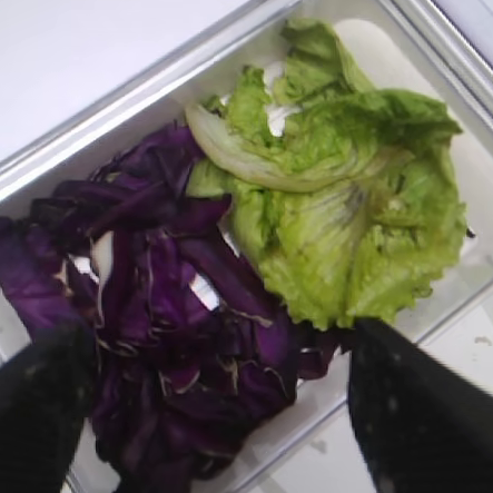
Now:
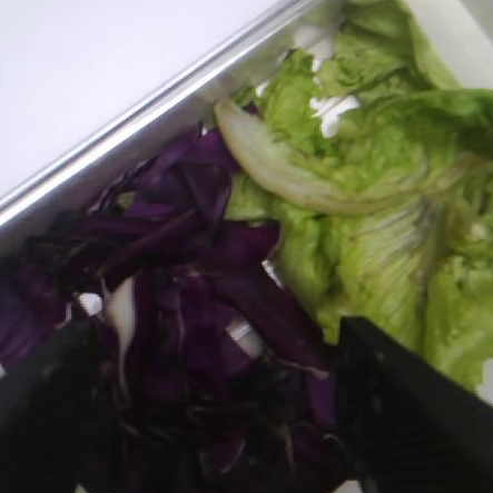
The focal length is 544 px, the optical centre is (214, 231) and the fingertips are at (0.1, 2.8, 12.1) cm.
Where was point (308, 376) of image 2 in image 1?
[256, 325]
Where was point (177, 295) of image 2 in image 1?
[148, 251]
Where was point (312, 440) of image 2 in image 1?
[255, 373]
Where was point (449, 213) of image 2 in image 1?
[372, 193]
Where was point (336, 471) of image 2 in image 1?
[275, 400]
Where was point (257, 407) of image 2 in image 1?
[207, 339]
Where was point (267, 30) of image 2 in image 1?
[226, 50]
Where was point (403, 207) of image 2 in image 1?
[336, 190]
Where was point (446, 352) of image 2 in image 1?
[360, 294]
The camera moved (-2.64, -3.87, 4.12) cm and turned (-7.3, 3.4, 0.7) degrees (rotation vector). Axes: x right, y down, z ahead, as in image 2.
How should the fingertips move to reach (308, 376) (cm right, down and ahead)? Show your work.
In image 1: (256, 325)
Lens distortion: small
With the camera's turn undone = (256, 325) rotated by (7.3, -3.4, -0.7) degrees = (224, 254)
Parallax in y = 254 - 376 = -122 px
Pixels from centre = 254 - 231 = 23 px
Depth = (focal length * move down - pixels from centre * move ahead) / parallax = (544 * (-3.87) - 23 * 4.12) / (-122) = (-2105.28 - 94.76) / (-122) = -2200.04 / (-122) = 18.0 cm
Right of the camera = (x - centre x) * depth / focal length = (308 - 214) * 18.0 / 544 = 3.1 cm
Down from the camera = (y - centre y) * depth / focal length = (376 - 231) * 18.0 / 544 = 4.8 cm
From the fingertips = (right, down, depth) - fingertips = (3.1, 4.8, 18.0) - (0.1, 2.8, 12.1) = (3.0, 2.0, 5.9) cm
Would the fingertips close on that exact spot? no
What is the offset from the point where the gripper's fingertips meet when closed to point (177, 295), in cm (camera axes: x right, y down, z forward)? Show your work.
In image 1: (148, 251)
Lens distortion: small
With the camera's turn undone = (148, 251) rotated by (7.3, -3.4, -0.7) degrees = (114, 182)
Parallax in y = 182 - 295 = -113 px
Pixels from centre = 182 - 231 = -49 px
Depth = (focal length * move down - pixels from centre * move ahead) / parallax = (544 * (-3.87) - (-49) * 4.12) / (-113) = (-2105.28 - (-201.88)) / (-113) = -1903.4 / (-113) = 16.8 cm
Right of the camera = (x - centre x) * depth / focal length = (177 - 214) * 16.8 / 544 = -1.1 cm
Down from the camera = (y - centre y) * depth / focal length = (295 - 231) * 16.8 / 544 = 2.0 cm
From the fingertips = (right, down, depth) - fingertips = (-1.1, 2.0, 16.8) - (0.1, 2.8, 12.1) = (-1.2, -0.8, 4.7) cm
Would the fingertips close on that exact spot? no
